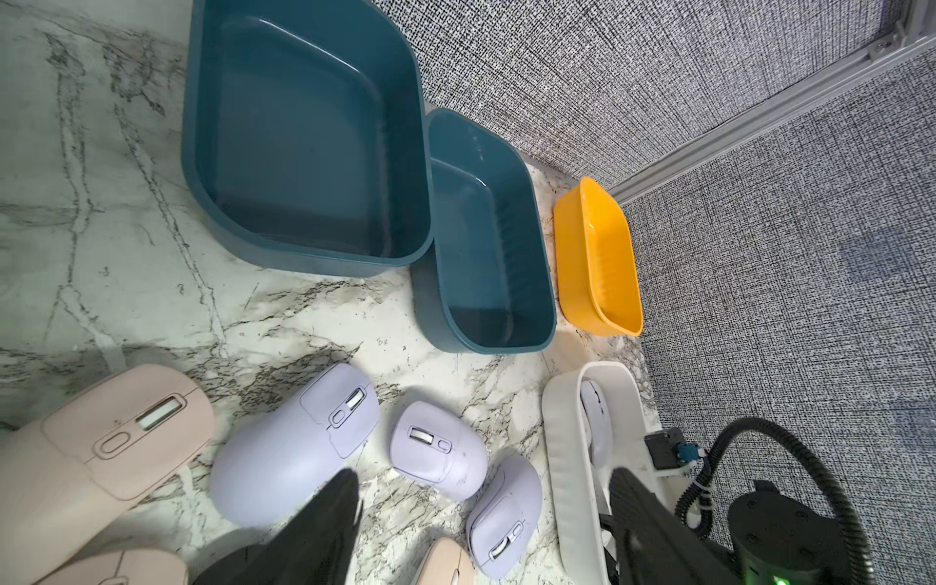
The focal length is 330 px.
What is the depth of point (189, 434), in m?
0.179
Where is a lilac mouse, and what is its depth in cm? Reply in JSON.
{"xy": [505, 515], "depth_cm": 29.8}
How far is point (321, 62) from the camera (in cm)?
31.3
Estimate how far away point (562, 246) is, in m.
0.503
